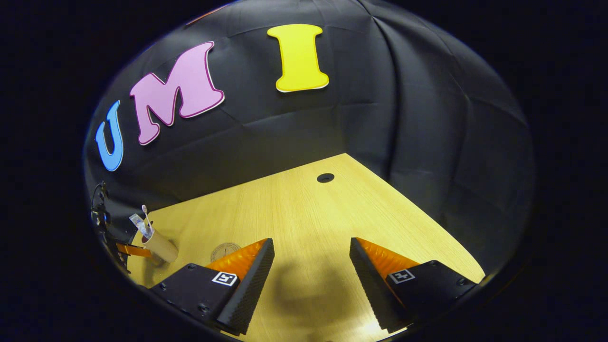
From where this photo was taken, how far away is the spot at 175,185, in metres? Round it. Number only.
0.47
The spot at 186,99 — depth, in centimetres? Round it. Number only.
29
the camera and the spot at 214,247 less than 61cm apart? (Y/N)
Y.
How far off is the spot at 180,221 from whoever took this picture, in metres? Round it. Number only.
0.40
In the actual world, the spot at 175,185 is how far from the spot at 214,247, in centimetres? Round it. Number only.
40
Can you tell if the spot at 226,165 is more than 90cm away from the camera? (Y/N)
N.
